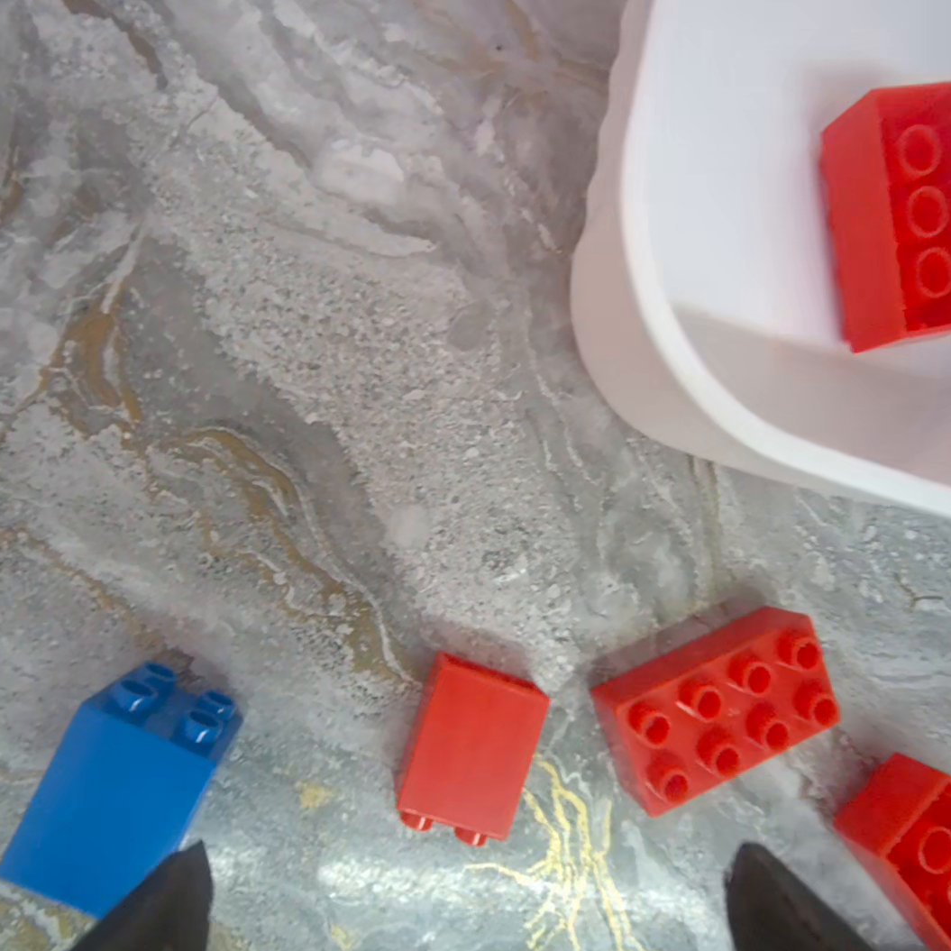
- lens-to-blue lego at (120, 796) distance (centimeters): 13.3
- width across the small red lego at (471, 749) (centimeters): 3.4
- viewer distance to the small red lego at (471, 749) (centimeters): 16.2
